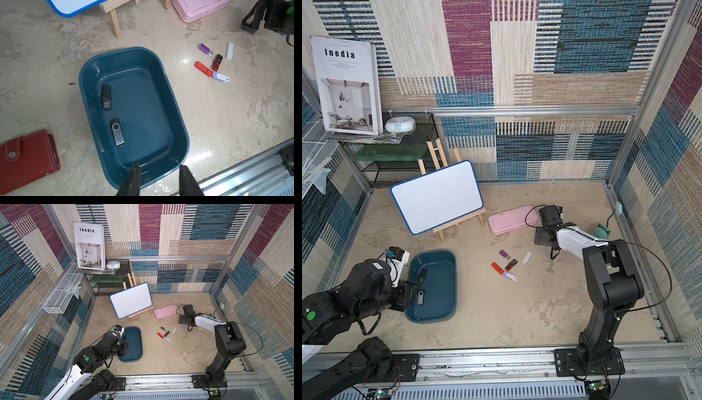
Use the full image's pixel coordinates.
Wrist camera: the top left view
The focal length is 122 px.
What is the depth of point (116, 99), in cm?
28.8
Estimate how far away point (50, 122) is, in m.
0.252
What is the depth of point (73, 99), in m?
0.271
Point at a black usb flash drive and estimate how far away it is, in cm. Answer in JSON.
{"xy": [106, 97], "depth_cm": 27.6}
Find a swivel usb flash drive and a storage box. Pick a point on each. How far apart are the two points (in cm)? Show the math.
Swivel usb flash drive: at (116, 132), depth ~ 26.5 cm
Storage box: at (174, 109), depth ~ 26.4 cm
Gap in the image plane ~ 13.3 cm
Depth gap = 26.5 - 26.4 = 0.1 cm
Straight-line distance = sqrt(gap in the image plane**2 + depth gap**2) = sqrt(13.3**2 + 0.1**2) = 13.3 cm
